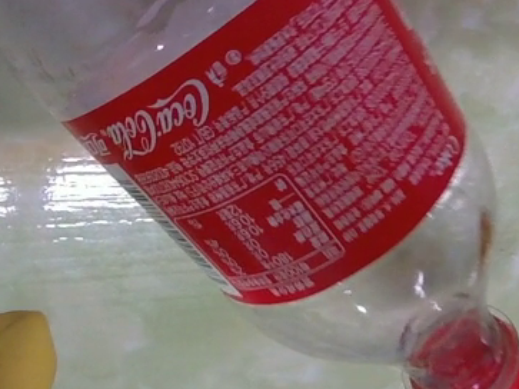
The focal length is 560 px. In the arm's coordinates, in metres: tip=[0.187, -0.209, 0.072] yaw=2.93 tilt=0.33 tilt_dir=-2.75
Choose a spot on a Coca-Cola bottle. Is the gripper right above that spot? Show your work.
Coca-Cola bottle: at (282, 160)
Going straight down, the gripper lands at: (270, 172)
Offset right in the image ~ -0.008 m (as if seen from straight overhead; perspective puts the point's pixel right of the landing spot)
Offset up in the image ~ 0.028 m
Image right, in the arm's axes = (cos(yaw), sin(yaw)) = (cos(2.93), sin(2.93)) = (-0.978, 0.210)
Image up, in the arm's axes = (-sin(yaw), cos(yaw)) = (-0.210, -0.978)
Move = offset right * image right + offset up * image up = -0.008 * (-0.978, 0.210) + 0.028 * (-0.210, -0.978) = (0.002, -0.029) m
New position = tip + move = (0.187, -0.209) + (0.002, -0.029) = (0.189, -0.238) m
Length of the move = sqrt(0.002**2 + (-0.029)**2) = 0.029 m
Lined up (within 0.02 m)? 0.029 >= 0.02, so no
